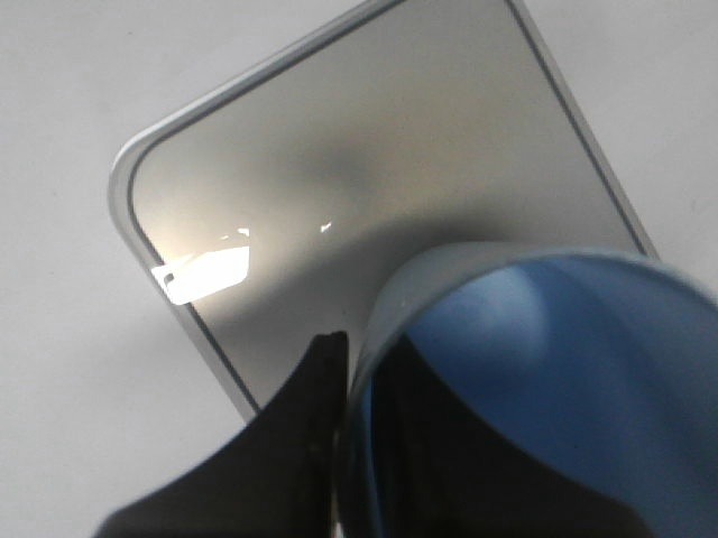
In camera coordinates, the surface at 617,367 has a depth of 139 mm.
Looking through the camera, the surface at 613,436 is about 134 mm away.
The 3D distance between the surface at 100,443 and the surface at 369,386 comes to 121 mm.
Along the camera's viewing axis, the surface at 284,38 is 176 mm out.
Measured from the camera, the surface at 175,126 is 144 mm away.
